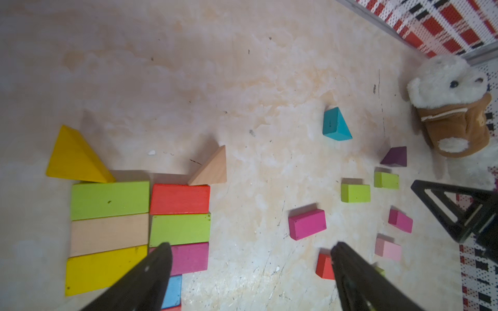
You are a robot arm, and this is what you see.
- does the gripper's pointing line pass within 3 centimetres of the wood wedge at (x=212, y=169)
Write 1 for yes and 0 for no.
- 0
- How far must the end effector travel sideways and vertically to aim directly at the yellow wedge at (x=72, y=159)? No need to be exact.
- left 15 centimetres; up 2 centimetres
- Along the gripper's forward direction, how far do the fingertips have left to the yellow wedge at (x=72, y=159)? No need to be exact.
- 7 centimetres
